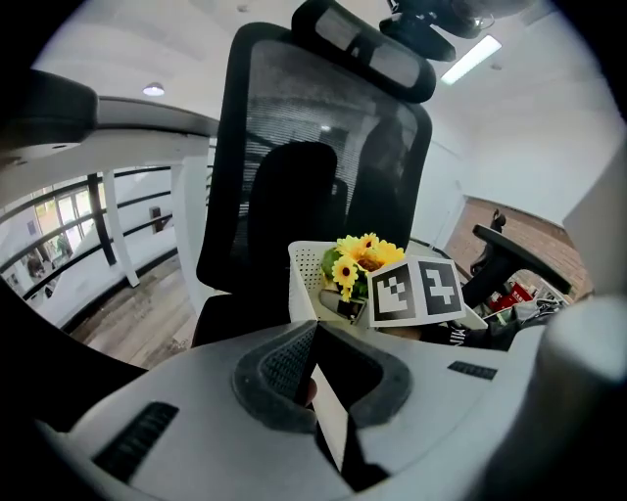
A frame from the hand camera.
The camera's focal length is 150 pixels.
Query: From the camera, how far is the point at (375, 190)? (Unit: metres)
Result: 0.293 m
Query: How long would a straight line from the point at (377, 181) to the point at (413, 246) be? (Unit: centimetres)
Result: 315.6 cm
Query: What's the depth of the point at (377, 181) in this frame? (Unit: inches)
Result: 11.2 in
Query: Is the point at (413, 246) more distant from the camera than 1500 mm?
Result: yes
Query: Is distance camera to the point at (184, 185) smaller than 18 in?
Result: yes
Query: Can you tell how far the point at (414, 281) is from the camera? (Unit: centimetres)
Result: 11.4 cm
